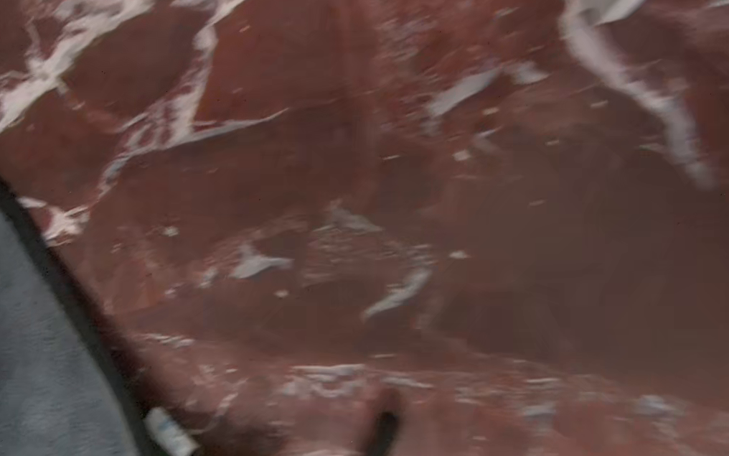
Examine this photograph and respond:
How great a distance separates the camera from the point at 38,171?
202 mm

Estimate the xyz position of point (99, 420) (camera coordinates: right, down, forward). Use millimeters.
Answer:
(-105, 72, 171)

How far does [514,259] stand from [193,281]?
13.6 cm

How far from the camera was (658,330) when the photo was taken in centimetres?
22.0

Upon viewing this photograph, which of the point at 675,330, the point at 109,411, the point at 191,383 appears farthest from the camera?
the point at 675,330

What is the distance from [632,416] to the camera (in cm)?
21.3

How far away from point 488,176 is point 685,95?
0.086 meters

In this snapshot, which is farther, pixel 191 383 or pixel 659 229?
pixel 659 229

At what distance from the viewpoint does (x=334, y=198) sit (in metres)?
0.216

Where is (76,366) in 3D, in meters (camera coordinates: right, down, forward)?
(-0.119, 0.054, 0.176)

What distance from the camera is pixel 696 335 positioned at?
221 mm

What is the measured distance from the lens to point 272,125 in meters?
0.220

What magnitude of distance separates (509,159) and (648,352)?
87 millimetres

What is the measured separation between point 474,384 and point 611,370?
5.2 centimetres

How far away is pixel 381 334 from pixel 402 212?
50 millimetres

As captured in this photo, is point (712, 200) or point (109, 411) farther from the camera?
point (712, 200)

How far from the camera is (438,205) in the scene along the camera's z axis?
22.1 cm

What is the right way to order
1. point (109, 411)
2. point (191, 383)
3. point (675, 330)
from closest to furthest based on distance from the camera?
point (109, 411) → point (191, 383) → point (675, 330)

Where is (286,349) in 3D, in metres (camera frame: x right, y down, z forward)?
(-0.034, 0.048, 0.201)

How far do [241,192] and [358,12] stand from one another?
96 millimetres

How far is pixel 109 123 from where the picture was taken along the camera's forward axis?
8.30 inches

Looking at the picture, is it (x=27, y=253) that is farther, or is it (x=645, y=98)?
(x=645, y=98)

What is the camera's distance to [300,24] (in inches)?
9.06
